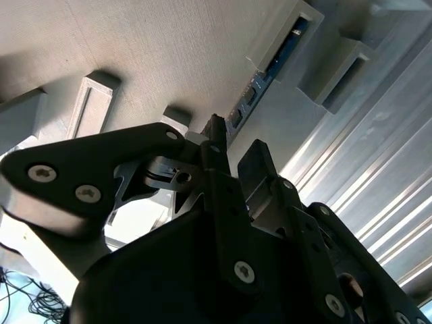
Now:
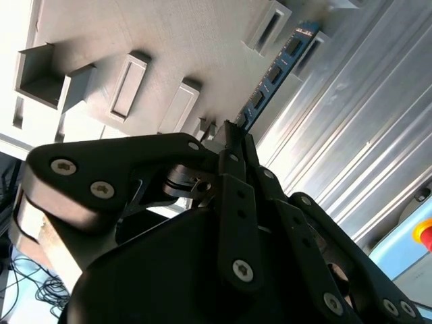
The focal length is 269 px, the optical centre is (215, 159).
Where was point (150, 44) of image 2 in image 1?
[118, 62]
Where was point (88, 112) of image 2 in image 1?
hidden
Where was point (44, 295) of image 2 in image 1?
[38, 308]
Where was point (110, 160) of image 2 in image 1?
on the gripper
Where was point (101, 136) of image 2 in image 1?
hidden
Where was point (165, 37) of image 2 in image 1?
[138, 52]
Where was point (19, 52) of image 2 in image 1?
out of view
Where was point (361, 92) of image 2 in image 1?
[407, 123]
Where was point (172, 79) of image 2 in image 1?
[152, 109]
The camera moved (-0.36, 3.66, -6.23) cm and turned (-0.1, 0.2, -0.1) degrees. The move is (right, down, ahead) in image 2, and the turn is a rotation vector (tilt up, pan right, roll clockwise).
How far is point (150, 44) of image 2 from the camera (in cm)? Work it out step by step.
In image 1: (118, 62)
Lens distortion: small
With the camera's turn undone = (118, 62) rotated by (0.1, -0.2, 0.1) degrees = (117, 61)
Shift in x = 117 - 150 = -33 px
Pixels from centre = 117 - 215 = -98 px
Depth = (focal length * move right - pixels from centre * move ahead) / shift = (269 * (-0.36) - (-98) * (-6.23)) / (-33) = (-96.84 - 610.54) / (-33) = -707.38 / (-33) = 21.4 cm
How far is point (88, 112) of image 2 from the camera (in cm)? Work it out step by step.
In image 1: hidden, so can't triangulate
Depth ≈ 24.6 cm
